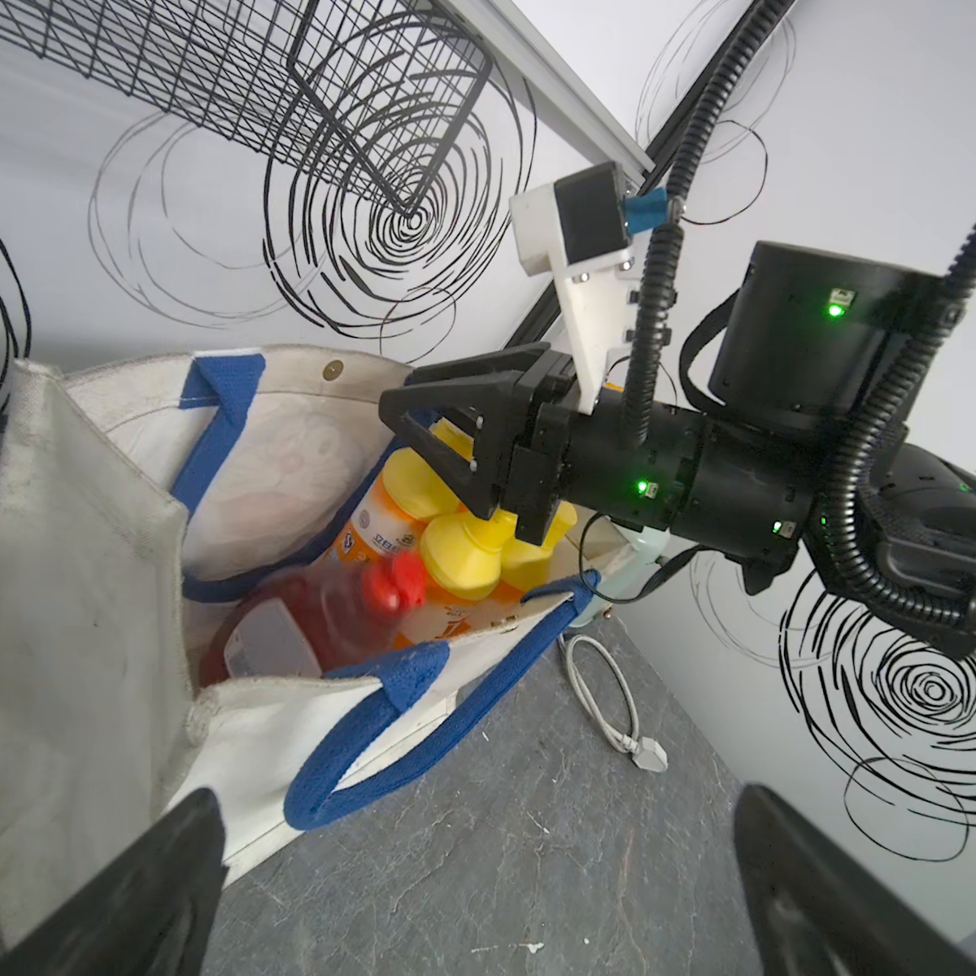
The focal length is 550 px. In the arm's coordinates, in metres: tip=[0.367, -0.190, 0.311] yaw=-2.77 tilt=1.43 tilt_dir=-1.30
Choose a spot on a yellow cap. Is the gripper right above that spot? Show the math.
Yellow cap: pixel (463, 543)
Spot straight below the gripper: below the picture
Error right in the picture ≈ 0.057 m
Error up in the picture ≈ 0.191 m
Picture right, in the arm's axes = (cos(yaw), sin(yaw)) = (cos(-2.77), sin(-2.77)) = (-0.932, -0.363)
Picture up, in the arm's axes = (-sin(yaw), cos(yaw)) = (0.363, -0.932)
Move = error right × picture right + error up × picture up = 0.057 × (-0.932, -0.363) + 0.191 × (0.363, -0.932) = (0.016, -0.199) m
New position = tip + move = (0.367, -0.190) + (0.016, -0.199) = (0.383, -0.389) m
Length of the move = √(0.016² + (-0.199)²) = 0.200 m
Lined up (within 0.02 m)? 0.200 ≥ 0.02, so no
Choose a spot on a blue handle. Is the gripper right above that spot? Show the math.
Blue handle: pixel (316, 804)
Spot straight below the gripper: below the picture
Error right in the picture ≈ 0.021 m
Error up in the picture ≈ 0.066 m
Picture right, in the arm's axes = (cos(yaw), sin(yaw)) = (cos(-2.77), sin(-2.77)) = (-0.932, -0.363)
Picture up, in the arm's axes = (-sin(yaw), cos(yaw)) = (0.363, -0.932)
Move = error right × picture right + error up × picture up = 0.021 × (-0.932, -0.363) + 0.066 × (0.363, -0.932) = (0.004, -0.069) m
New position = tip + move = (0.367, -0.190) + (0.004, -0.069) = (0.371, -0.259) m
Length of the move = √(0.004² + (-0.069)²) = 0.069 m
Lined up (within 0.02 m)? 0.069 ≥ 0.02, so no
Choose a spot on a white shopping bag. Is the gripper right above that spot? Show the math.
White shopping bag: pixel (186, 472)
Spot straight below the gripper: below the picture
Error right in the picture ≈ -0.088 m
Error up in the picture ≈ 0.179 m
Picture right, in the arm's axes = (cos(yaw), sin(yaw)) = (cos(-2.77), sin(-2.77)) = (-0.932, -0.363)
Picture up, in the arm's axes = (-sin(yaw), cos(yaw)) = (0.363, -0.932)
Move = error right × picture right + error up × picture up = -0.088 × (-0.932, -0.363) + 0.179 × (0.363, -0.932) = (0.147, -0.135) m
New position = tip + move = (0.367, -0.190) + (0.147, -0.135) = (0.514, -0.325) m
Length of the move = √(0.147² + (-0.135)²) = 0.200 m
Lined up (within 0.02 m)? 0.200 ≥ 0.02, so no
